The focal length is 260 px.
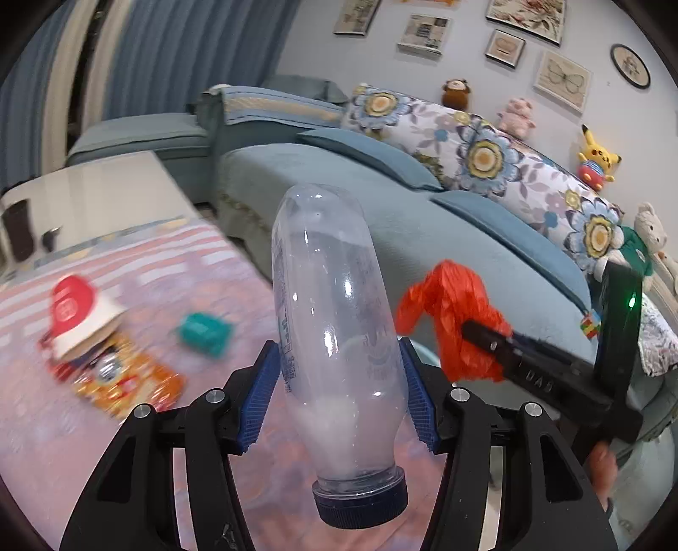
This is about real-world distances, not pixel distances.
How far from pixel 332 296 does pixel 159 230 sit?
1.308 ft

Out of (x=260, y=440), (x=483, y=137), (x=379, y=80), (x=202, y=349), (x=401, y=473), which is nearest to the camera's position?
(x=401, y=473)

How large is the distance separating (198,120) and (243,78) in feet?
3.54

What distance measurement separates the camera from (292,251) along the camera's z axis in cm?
10.1

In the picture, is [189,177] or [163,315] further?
[189,177]

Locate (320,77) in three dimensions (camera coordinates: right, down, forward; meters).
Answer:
(-0.134, -1.497, 1.501)

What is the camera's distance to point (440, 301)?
207 mm

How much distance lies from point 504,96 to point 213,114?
4.620 feet

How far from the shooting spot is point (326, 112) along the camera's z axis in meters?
1.14

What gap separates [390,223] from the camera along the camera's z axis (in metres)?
0.60

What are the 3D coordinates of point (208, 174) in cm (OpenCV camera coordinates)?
(-62.7, -50.5, 106.6)

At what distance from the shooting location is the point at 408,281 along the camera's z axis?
0.54 metres

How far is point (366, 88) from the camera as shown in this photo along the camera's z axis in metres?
1.08

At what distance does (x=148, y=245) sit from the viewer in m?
0.32

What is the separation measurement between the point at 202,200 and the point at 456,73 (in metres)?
1.51

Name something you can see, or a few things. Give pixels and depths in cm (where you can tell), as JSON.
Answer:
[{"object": "pink patterned cloth", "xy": [51, 444]}, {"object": "orange snack wrapper", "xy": [131, 386], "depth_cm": 16.5}, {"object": "clear plastic bottle", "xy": [331, 305]}, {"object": "dark cup", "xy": [17, 229]}]

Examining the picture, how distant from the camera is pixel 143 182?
0.49m

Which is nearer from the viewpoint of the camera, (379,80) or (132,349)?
(132,349)
